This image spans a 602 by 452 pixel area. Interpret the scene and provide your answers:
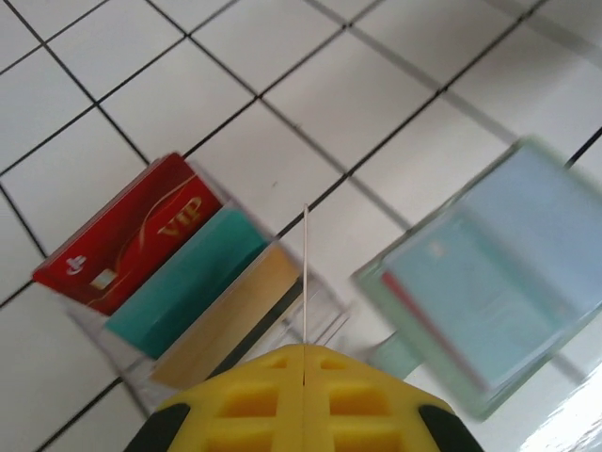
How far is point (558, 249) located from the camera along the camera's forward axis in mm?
222

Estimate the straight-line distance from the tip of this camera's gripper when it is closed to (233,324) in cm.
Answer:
11.2

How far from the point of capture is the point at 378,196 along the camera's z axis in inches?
10.06

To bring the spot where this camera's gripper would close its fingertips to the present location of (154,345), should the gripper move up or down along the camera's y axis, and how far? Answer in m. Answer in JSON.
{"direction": "down", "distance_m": 0.027}

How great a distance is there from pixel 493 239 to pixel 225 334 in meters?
0.17

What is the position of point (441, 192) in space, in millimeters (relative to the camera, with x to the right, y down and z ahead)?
(96, -24, 251)

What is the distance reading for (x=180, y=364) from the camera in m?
0.18

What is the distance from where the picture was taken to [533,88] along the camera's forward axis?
0.27m

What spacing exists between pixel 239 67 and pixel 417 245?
8.07 inches

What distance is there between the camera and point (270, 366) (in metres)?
0.08

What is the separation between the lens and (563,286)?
8.36 inches

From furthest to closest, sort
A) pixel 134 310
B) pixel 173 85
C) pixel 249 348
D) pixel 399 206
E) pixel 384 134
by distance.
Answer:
1. pixel 173 85
2. pixel 384 134
3. pixel 399 206
4. pixel 249 348
5. pixel 134 310

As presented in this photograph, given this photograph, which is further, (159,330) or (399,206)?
(399,206)

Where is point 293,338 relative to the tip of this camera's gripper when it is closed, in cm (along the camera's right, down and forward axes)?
(-0.5, 3.2, 13.1)

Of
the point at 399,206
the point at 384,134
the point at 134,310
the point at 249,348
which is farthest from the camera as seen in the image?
the point at 384,134

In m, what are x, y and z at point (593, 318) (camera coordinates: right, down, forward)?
(0.170, 0.052, 0.213)

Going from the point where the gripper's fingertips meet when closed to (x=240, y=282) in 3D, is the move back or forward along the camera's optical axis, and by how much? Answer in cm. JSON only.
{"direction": "forward", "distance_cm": 9.3}

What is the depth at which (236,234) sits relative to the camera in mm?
199

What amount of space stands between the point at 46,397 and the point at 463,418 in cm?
25.3

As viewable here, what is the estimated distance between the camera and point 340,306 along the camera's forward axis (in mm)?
232

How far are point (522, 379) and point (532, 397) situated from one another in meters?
0.01

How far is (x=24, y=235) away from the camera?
10.88 inches

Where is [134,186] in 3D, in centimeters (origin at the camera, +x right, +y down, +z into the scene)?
(-8.3, -2.1, 18.6)

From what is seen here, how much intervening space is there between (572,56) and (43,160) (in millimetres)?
419

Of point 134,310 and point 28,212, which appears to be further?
point 28,212

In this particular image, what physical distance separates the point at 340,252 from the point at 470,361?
0.10 m

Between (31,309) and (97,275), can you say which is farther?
(31,309)
